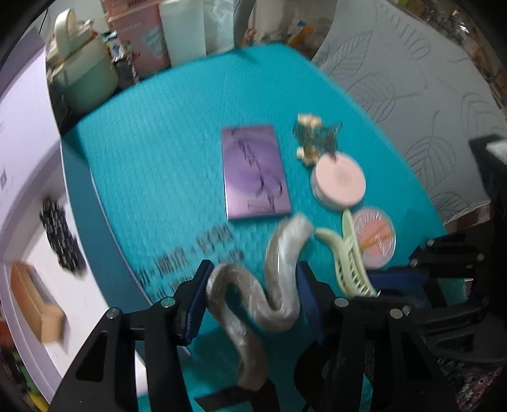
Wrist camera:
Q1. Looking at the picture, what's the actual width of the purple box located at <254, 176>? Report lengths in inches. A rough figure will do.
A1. 2 in.

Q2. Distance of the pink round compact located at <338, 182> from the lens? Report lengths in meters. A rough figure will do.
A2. 0.15 m.

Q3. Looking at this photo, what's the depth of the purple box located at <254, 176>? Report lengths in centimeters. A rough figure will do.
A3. 15 cm.

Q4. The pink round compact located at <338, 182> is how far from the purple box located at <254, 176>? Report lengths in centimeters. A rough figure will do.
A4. 7 cm.

